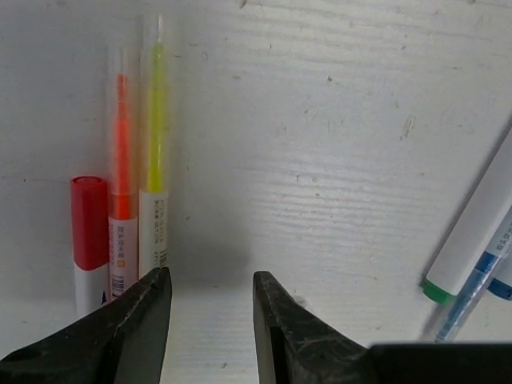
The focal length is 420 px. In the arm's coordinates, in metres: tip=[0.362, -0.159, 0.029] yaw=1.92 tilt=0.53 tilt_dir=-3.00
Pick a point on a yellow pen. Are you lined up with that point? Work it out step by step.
Yellow pen: pixel (155, 126)
Spot straight below the gripper: (207, 265)
Offset right in the picture: about -0.016 m
Offset up in the picture: about 0.052 m
Picture right, in the arm's axes = (cos(yaw), sin(yaw)) = (cos(1.92), sin(1.92)) = (-0.342, 0.940)
Picture up, in the arm's axes = (-sin(yaw), cos(yaw)) = (-0.940, -0.342)
Move = offset right * picture right + offset up * picture up = -0.016 * (-0.342, 0.940) + 0.052 * (-0.940, -0.342) = (-0.043, -0.033) m
Goal = tip + move = (0.362, -0.159) + (-0.043, -0.033) = (0.319, -0.192) m
Distance to move = sqrt((-0.043)^2 + (-0.033)^2) = 0.054 m
Lined up (within 0.02 m)? 0.054 >= 0.02, so no
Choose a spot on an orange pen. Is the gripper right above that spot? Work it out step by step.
Orange pen: pixel (122, 94)
Spot straight below the gripper: (207, 265)
Offset right in the picture: about -0.025 m
Offset up in the picture: about 0.062 m
Picture right, in the arm's axes = (cos(yaw), sin(yaw)) = (cos(1.92), sin(1.92)) = (-0.342, 0.940)
Picture up, in the arm's axes = (-sin(yaw), cos(yaw)) = (-0.940, -0.342)
Move = offset right * picture right + offset up * picture up = -0.025 * (-0.342, 0.940) + 0.062 * (-0.940, -0.342) = (-0.050, -0.045) m
Goal = tip + move = (0.362, -0.159) + (-0.050, -0.045) = (0.312, -0.204) m
Distance to move = sqrt((-0.050)^2 + (-0.045)^2) = 0.067 m
Lined up (within 0.02 m)? 0.067 >= 0.02, so no
